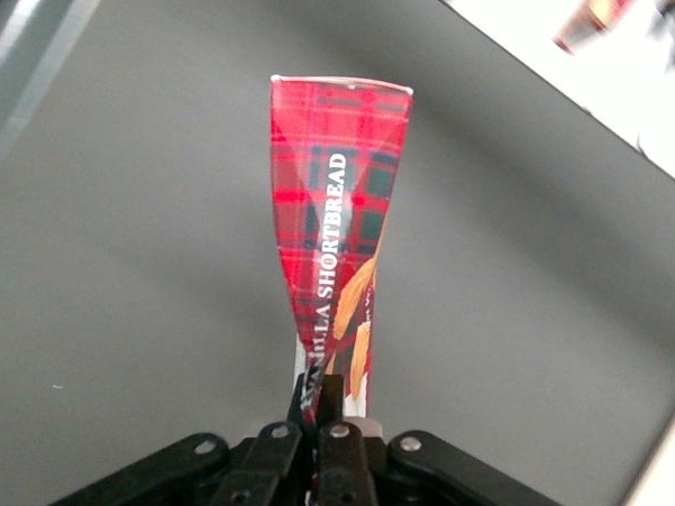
> Which is at less depth: the spot at (x=516, y=250) or the red cookie box at (x=336, y=231)?
red cookie box at (x=336, y=231)
> What's the depth to the spot at (x=75, y=228), in mm? Number only.
534
> Are the camera and the spot at (x=600, y=0) separated by more than 1000 millimetres? Yes or no?
no
> how far away is the spot at (x=535, y=240) from the camera in this shot
Measure in mm. Number only.
579
> Estimate how far from the lens the spot at (x=191, y=461) is. Measure in mm. Number only.
103
> Is the spot at (x=326, y=230) less than 200 millimetres out from the lens? Yes or no?
yes
